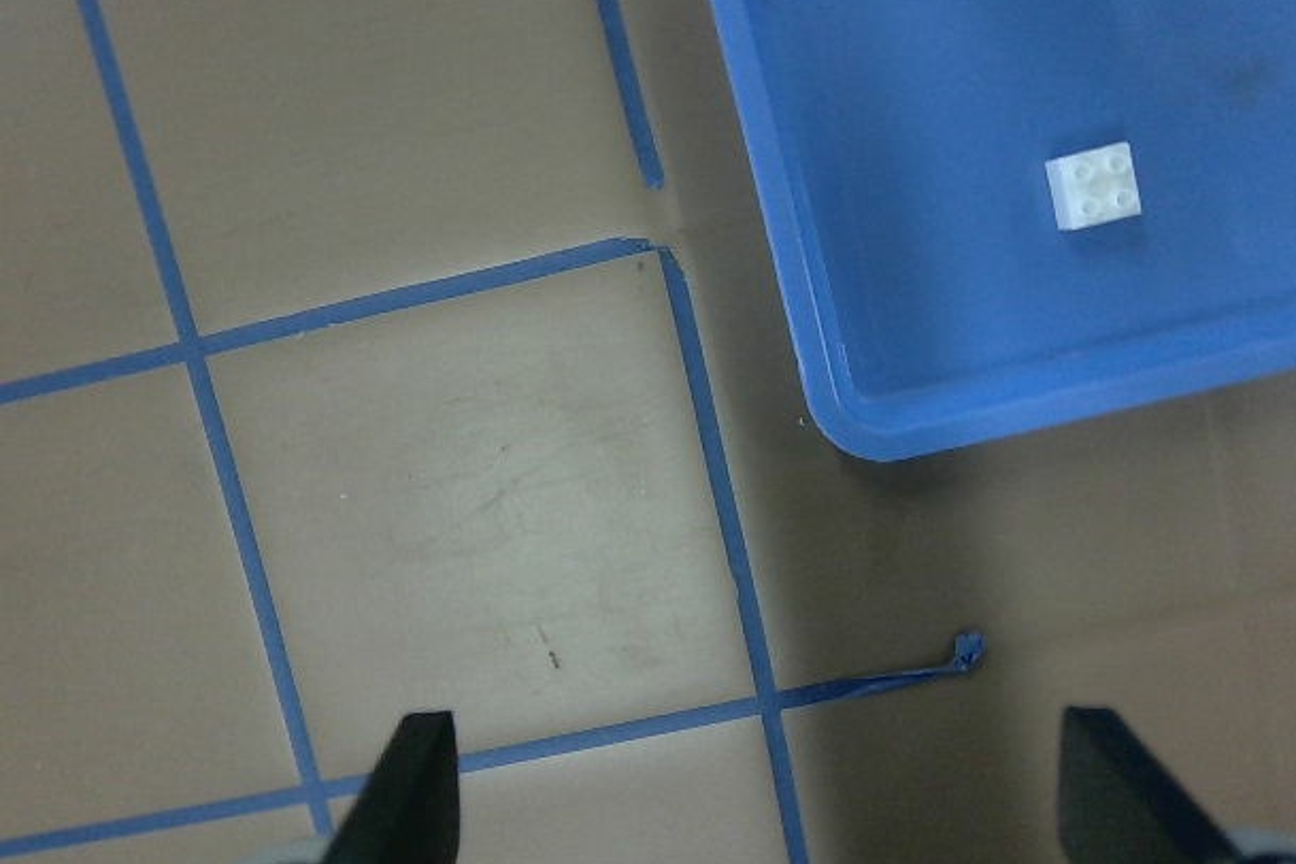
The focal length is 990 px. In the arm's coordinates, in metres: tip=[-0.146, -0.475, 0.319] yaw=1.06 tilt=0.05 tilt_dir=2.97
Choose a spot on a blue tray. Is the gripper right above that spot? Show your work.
Blue tray: pixel (943, 22)
Going straight down, the gripper lands at: (727, 435)
Gap right in the picture ≈ 0.104 m
Gap up in the picture ≈ 0.196 m
Picture right, in the arm's axes = (cos(yaw), sin(yaw)) = (cos(1.06), sin(1.06)) = (0.489, 0.872)
Picture up, in the arm's axes = (-sin(yaw), cos(yaw)) = (-0.872, 0.489)
Move = gap right · picture right + gap up · picture up = 0.104 · (0.489, 0.872) + 0.196 · (-0.872, 0.489) = (-0.120, 0.187) m
Target = tip + move = (-0.146, -0.475) + (-0.120, 0.187) = (-0.266, -0.288) m
Length of the move = √((-0.120)² + 0.187²) = 0.222 m
Lined up (within 0.02 m)? 0.222 ≥ 0.02, so no
